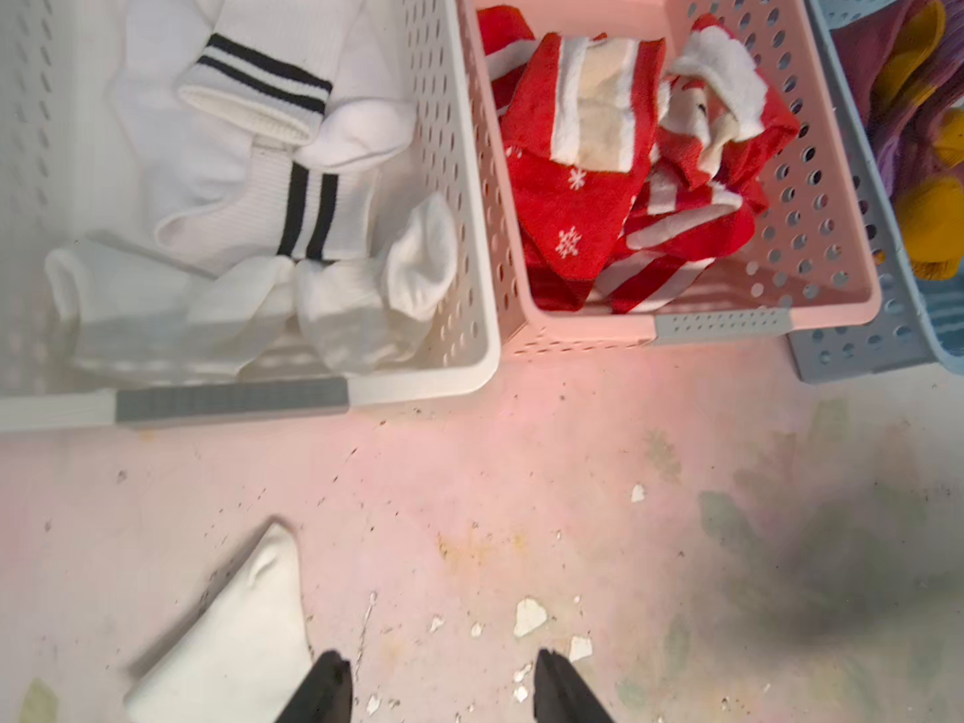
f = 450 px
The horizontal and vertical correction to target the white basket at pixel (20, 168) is 19.7cm to the left and 8.5cm up.
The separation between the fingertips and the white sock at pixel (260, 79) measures 30.2cm.
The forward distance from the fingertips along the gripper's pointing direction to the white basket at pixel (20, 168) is 17.0cm.
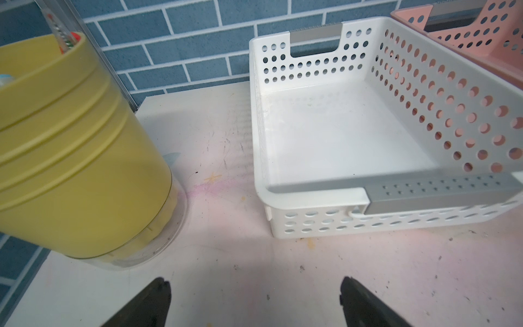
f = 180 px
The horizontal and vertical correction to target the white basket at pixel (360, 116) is 15.6cm to the right and 3.8cm up.
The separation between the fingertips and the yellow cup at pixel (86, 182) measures 11.2cm.
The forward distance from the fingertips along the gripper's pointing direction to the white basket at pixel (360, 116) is 21.7cm.
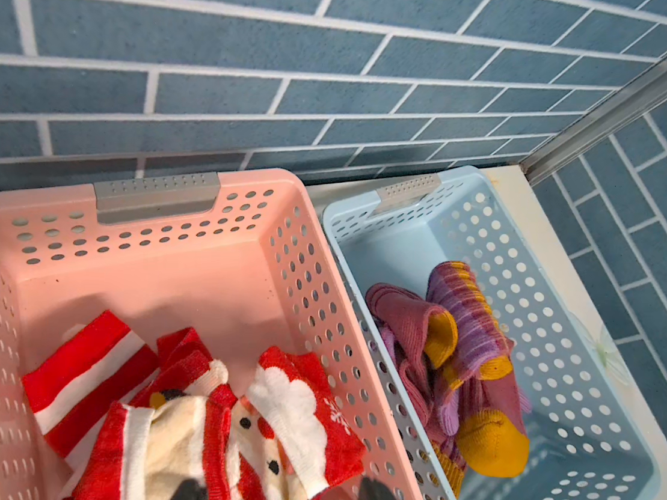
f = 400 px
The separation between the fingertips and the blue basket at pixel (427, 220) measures 41.3cm.
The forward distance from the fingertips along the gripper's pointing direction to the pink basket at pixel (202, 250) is 24.3cm.
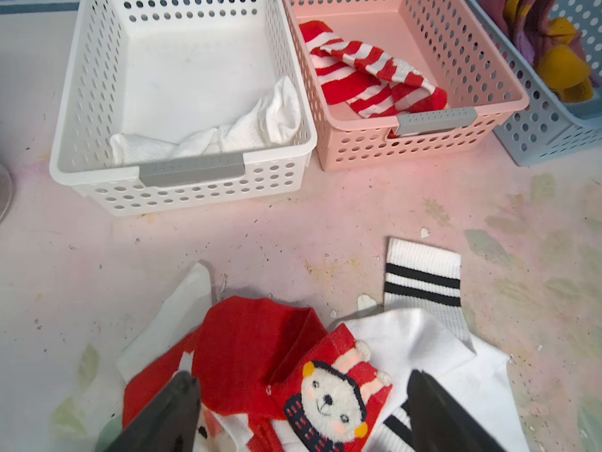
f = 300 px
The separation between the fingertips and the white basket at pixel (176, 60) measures 41.8cm.
